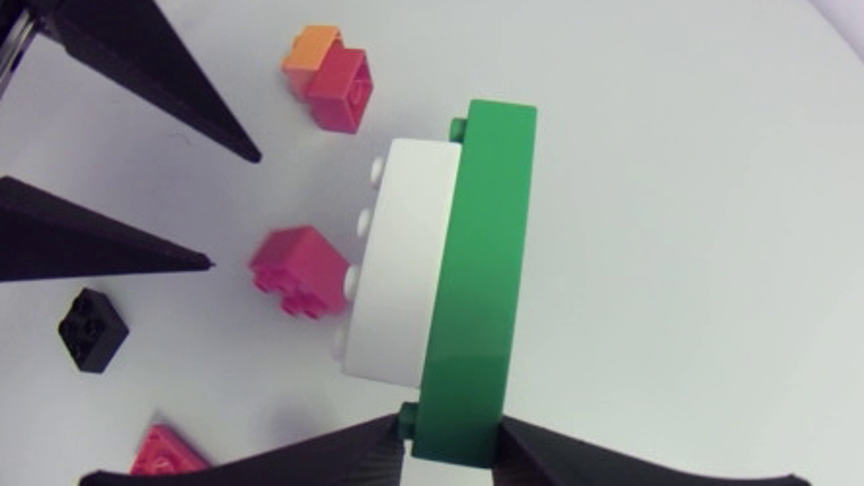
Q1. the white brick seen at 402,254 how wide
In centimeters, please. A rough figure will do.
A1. Roughly 2 centimeters.

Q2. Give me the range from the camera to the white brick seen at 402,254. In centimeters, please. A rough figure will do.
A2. Around 12 centimeters.

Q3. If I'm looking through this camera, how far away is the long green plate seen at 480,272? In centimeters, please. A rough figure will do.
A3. Maybe 12 centimeters.

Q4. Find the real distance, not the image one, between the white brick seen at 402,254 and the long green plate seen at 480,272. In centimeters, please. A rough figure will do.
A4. About 2 centimeters, straight-line.

